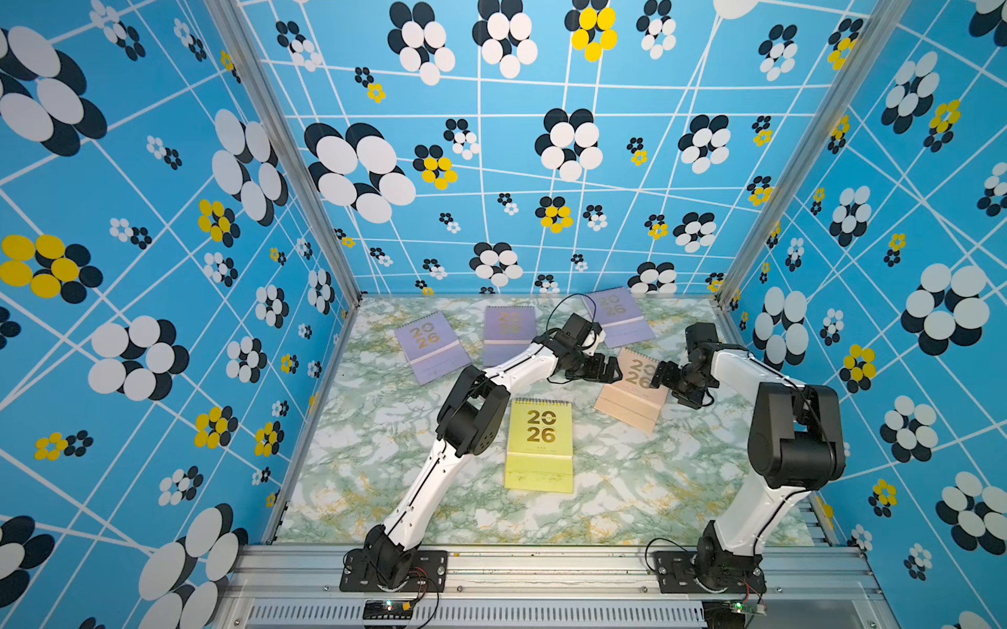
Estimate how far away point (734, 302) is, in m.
1.220
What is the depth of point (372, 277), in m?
1.216
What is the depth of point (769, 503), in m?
0.550
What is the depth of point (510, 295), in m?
1.250
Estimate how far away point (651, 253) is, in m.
1.148
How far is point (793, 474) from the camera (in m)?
0.502
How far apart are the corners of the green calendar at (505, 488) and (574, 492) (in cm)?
15.3
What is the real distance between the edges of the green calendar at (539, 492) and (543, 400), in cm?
21.2
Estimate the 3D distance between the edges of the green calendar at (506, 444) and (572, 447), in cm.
15.5
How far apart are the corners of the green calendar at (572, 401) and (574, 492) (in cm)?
21.0
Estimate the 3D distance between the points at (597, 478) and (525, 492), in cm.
16.4
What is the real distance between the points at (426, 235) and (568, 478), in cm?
74.5
